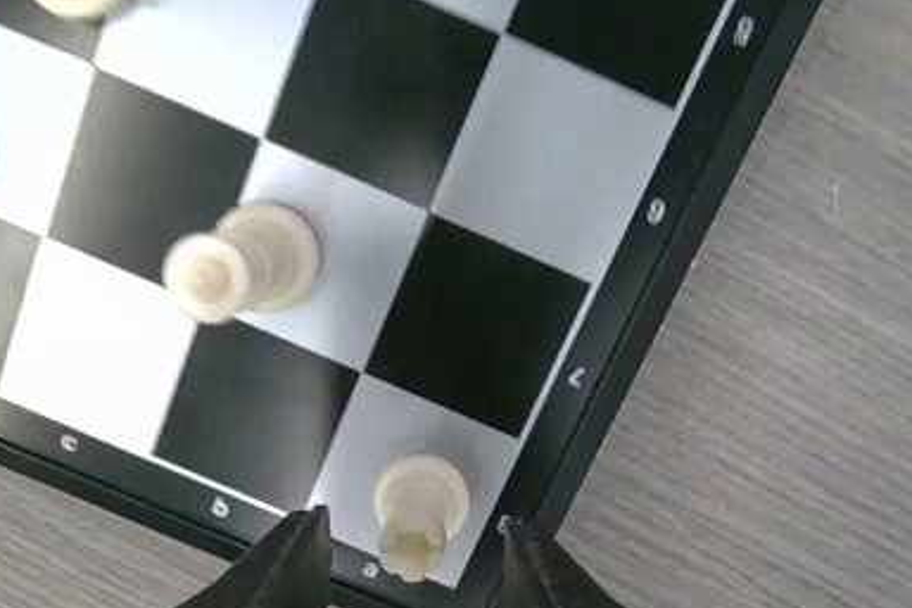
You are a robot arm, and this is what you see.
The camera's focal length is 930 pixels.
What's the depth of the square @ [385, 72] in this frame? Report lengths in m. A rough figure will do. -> Somewhere near 0.16m.
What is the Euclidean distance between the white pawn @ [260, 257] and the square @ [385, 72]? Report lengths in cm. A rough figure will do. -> My estimate is 4cm.
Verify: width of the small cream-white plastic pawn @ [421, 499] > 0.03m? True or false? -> false
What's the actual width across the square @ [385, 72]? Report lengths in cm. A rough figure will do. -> It measures about 3cm.
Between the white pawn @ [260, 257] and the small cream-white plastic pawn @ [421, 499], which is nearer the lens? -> The white pawn is nearer.
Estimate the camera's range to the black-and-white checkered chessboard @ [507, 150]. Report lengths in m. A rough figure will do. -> 0.16m or so.
